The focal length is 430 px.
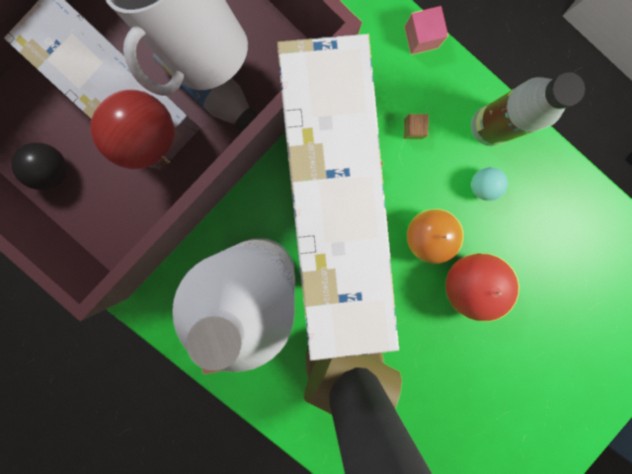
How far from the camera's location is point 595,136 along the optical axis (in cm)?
143.1

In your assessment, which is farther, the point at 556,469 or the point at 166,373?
the point at 166,373

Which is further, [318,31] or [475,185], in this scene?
[475,185]

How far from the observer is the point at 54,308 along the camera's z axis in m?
1.368

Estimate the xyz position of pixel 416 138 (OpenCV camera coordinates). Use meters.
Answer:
(0.126, -0.123, 0.542)

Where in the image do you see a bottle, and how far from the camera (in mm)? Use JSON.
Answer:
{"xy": [526, 109], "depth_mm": 432}

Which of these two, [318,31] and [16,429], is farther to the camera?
[16,429]

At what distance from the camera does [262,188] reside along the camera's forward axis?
542mm

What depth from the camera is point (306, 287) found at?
26.2 centimetres

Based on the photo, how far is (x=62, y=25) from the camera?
0.456m

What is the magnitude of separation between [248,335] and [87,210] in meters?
0.370

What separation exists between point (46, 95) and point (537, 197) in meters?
0.625

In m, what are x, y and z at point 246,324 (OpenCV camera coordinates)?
(-0.042, 0.052, 0.259)

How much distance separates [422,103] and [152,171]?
347 millimetres

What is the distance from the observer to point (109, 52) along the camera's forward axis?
45.9 centimetres

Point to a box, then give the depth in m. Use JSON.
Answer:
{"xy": [338, 196], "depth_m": 0.260}

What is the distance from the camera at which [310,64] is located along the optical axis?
0.256 m

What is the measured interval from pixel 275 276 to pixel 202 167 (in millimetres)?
277

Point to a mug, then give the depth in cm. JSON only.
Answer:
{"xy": [184, 40], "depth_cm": 38.9}

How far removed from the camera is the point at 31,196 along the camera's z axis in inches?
20.70
